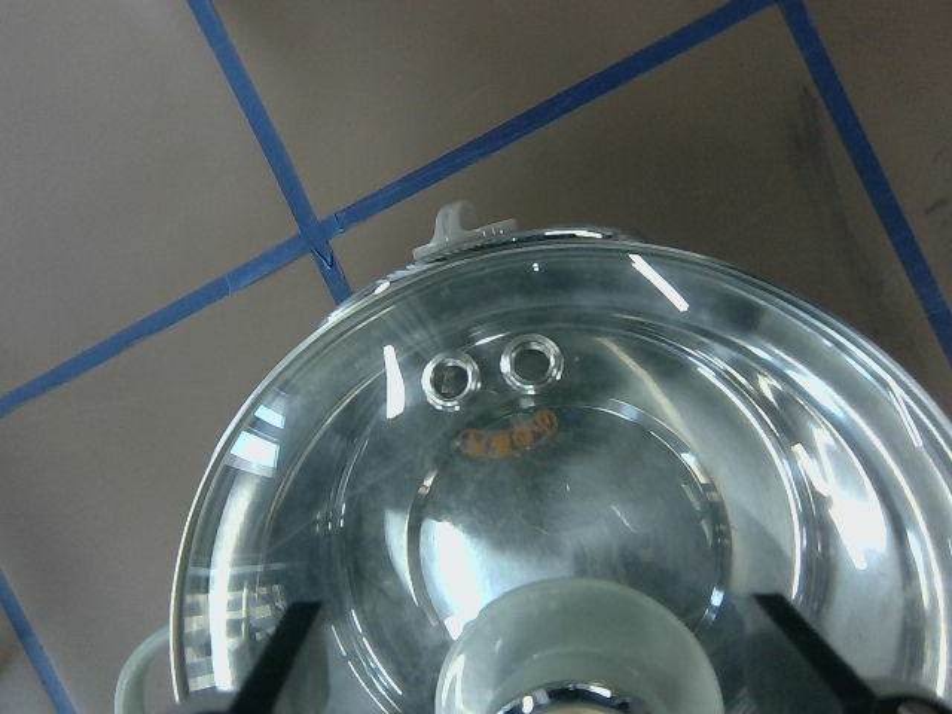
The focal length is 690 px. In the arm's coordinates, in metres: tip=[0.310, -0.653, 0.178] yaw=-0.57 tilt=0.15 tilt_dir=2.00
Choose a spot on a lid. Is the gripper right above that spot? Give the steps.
Lid: pixel (741, 445)
Spot straight below the gripper: (536, 579)
Error right in the image ≈ 0.065 m
Error up in the image ≈ 0.029 m
Image right, in the arm's axes = (cos(yaw), sin(yaw)) = (cos(-0.57), sin(-0.57)) = (0.842, -0.540)
Image up, in the arm's axes = (-sin(yaw), cos(yaw)) = (0.540, 0.842)
Move = error right · image right + error up · image up = 0.065 · (0.842, -0.540) + 0.029 · (0.540, 0.842) = (0.070, -0.011) m
Target = tip + move = (0.310, -0.653) + (0.070, -0.011) = (0.380, -0.664) m
Length of the move = √(0.070² + (-0.011)²) = 0.071 m
Lined up (within 0.02 m)? 0.071 ≥ 0.02, so no
